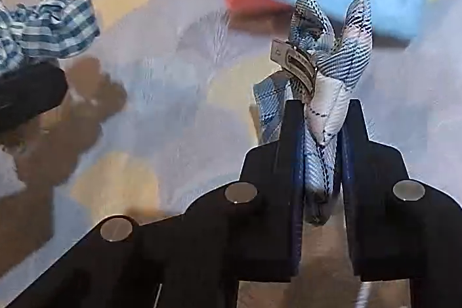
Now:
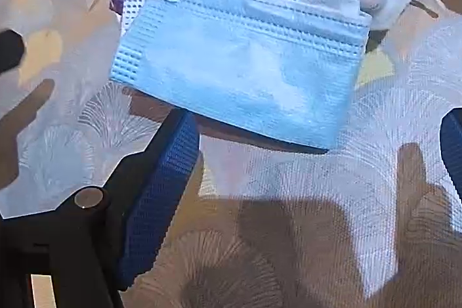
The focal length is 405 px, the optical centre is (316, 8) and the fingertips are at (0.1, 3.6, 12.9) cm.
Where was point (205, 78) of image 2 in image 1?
out of view
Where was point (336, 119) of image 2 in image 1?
[419, 14]
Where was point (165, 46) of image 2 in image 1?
out of view
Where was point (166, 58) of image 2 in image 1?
out of view
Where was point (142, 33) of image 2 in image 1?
out of view
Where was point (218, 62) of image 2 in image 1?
out of view
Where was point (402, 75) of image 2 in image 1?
out of view
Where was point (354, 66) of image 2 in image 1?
out of view
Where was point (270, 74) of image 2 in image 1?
out of view
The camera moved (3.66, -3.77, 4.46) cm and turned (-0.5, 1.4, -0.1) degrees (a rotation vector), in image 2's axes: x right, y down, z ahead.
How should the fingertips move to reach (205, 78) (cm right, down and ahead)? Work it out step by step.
In image 1: out of view, so can't triangulate
Depth ≈ 14.0 cm
Right of the camera ≈ -4.0 cm
Down from the camera ≈ 2.5 cm
Offset = (right, down, depth) − fingertips = (-4.0, 2.5, 14.0) − (0.1, 3.6, 12.9) = (-4.1, -1.1, 1.1) cm
Would closing now pinch that exact spot? maybe
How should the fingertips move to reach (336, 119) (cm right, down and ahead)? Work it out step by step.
In image 1: (419, 14)
Lens distortion: small
Without the rotation = (419, 14) rotated by (0.5, -1.4, 0.1) degrees = (409, 11)
Disparity in y = 11 − 119 = -108 px
Pixels from centre = 11 − 8 = 3 px
Depth = (focal length × move down − pixels from centre × move ahead) / disparity = (405 × (-3.77) − 3 × 4.46) / (-108) = (-1526.85 − 13.38) / (-108) = -1540.23 / (-108) = 14.3 cm
Right of the camera = (x − centre x) × depth / focal length = (336 − 316) × 14.3 / 405 = 0.7 cm
Down from the camera = (y − centre y) × depth / focal length = (119 − 8) × 14.3 / 405 = 3.9 cm
Offset = (right, down, depth) − fingertips = (0.7, 3.9, 14.3) − (0.1, 3.6, 12.9) = (0.6, 0.3, 1.4) cm
Would closing now pinch that exact spot? maybe
